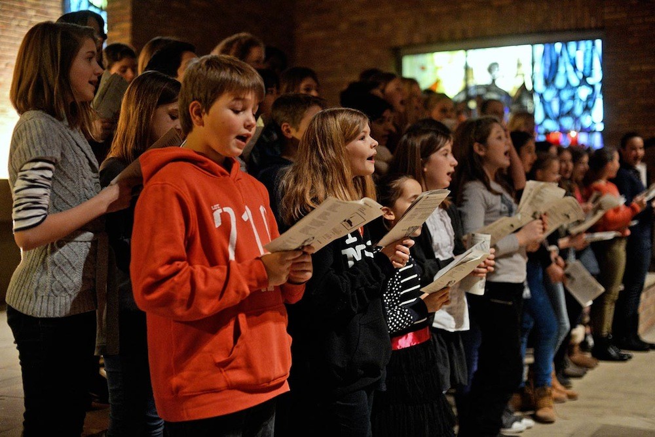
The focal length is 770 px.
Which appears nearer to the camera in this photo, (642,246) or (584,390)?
(584,390)

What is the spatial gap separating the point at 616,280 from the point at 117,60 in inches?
168

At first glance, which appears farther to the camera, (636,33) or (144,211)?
(636,33)

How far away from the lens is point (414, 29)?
406 inches

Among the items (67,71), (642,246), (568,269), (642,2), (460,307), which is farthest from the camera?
(642,2)

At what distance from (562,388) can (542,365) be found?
595mm

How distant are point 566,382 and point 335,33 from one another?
6.68 metres

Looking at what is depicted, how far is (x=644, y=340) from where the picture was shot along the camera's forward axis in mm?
6930

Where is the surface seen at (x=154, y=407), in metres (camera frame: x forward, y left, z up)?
(2.38, 0.53, -0.58)

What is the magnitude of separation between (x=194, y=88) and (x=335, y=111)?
2.59ft

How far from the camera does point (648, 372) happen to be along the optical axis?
228 inches

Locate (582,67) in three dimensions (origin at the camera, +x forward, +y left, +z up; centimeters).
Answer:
(953, -314, 185)

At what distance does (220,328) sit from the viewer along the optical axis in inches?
73.7

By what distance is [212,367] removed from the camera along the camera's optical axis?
6.03 ft

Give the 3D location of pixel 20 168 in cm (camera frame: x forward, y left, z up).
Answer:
(214, 85, 14)

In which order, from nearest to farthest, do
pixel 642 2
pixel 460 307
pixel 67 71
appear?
1. pixel 67 71
2. pixel 460 307
3. pixel 642 2

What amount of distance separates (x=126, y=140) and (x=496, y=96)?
8030mm

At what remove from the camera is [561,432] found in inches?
172

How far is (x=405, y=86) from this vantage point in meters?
6.62

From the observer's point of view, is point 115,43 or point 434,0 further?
point 434,0

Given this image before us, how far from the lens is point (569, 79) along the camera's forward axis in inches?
376

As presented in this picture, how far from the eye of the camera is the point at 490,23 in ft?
32.3

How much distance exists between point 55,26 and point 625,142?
583 cm
